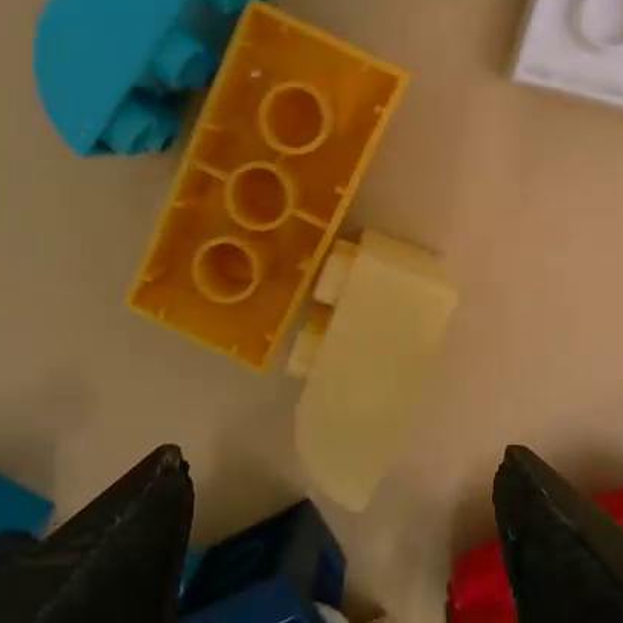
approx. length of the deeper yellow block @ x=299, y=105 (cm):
6.4
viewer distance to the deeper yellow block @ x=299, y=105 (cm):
11.4
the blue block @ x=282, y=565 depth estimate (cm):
12.9
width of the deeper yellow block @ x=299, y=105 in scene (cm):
3.2
